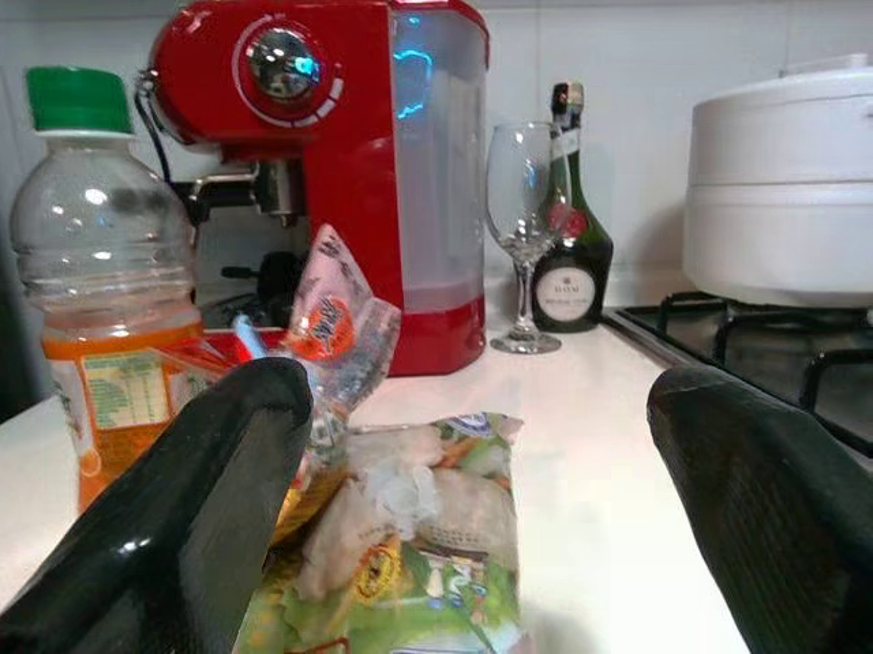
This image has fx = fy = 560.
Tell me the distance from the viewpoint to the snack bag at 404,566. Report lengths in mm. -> approx. 166 millimetres
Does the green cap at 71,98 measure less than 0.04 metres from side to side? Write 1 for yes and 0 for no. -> 1
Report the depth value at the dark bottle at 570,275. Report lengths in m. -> approx. 0.554 metres
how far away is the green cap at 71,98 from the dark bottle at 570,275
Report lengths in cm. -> approx. 44.8 centimetres
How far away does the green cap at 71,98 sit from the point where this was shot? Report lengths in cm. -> approx. 18.2 centimetres
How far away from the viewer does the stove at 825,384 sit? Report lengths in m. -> approx. 0.357 metres
